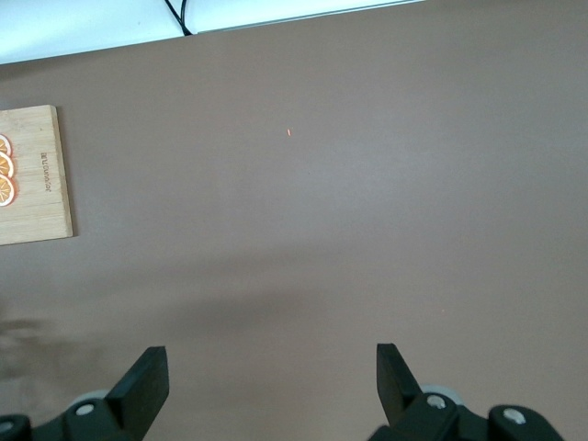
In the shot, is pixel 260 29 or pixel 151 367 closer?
pixel 151 367

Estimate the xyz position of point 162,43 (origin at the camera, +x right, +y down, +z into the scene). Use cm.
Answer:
(-23.9, -31.7, 62.8)

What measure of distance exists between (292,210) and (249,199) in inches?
3.10

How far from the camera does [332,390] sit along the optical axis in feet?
2.08

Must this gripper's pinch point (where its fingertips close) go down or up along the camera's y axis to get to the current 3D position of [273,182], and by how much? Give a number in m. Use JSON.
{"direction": "up", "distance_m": 0.129}

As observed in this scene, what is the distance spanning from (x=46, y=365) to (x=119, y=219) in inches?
12.20

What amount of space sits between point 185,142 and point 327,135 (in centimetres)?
25.3

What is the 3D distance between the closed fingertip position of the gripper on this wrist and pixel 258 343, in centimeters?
50.3

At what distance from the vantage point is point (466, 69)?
60.6 cm

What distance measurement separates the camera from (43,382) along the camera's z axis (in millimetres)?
658

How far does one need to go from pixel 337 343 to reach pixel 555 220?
0.43m

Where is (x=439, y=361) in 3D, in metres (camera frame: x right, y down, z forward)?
(0.254, 0.247, 0.625)

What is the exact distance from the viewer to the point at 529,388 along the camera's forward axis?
0.62 m

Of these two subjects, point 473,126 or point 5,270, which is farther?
point 5,270

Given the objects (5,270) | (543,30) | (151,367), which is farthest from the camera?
(5,270)

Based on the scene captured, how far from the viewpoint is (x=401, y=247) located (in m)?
0.62

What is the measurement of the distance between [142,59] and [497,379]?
2.787 ft

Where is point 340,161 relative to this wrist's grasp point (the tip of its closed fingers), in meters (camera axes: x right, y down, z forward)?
(0.088, -0.166, 0.457)

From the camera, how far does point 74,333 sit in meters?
0.65

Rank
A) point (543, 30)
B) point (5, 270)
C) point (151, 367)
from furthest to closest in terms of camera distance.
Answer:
point (5, 270), point (543, 30), point (151, 367)

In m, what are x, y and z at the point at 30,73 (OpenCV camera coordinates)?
(-0.482, -0.270, 0.640)

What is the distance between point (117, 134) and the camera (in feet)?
2.09

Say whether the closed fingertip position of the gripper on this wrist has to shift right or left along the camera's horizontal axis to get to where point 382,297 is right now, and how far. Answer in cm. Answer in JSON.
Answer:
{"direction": "right", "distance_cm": 16.3}

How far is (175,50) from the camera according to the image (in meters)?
0.63

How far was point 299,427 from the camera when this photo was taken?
2.102 ft

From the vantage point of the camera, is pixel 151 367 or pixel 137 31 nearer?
pixel 151 367

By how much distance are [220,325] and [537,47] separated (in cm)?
73.3
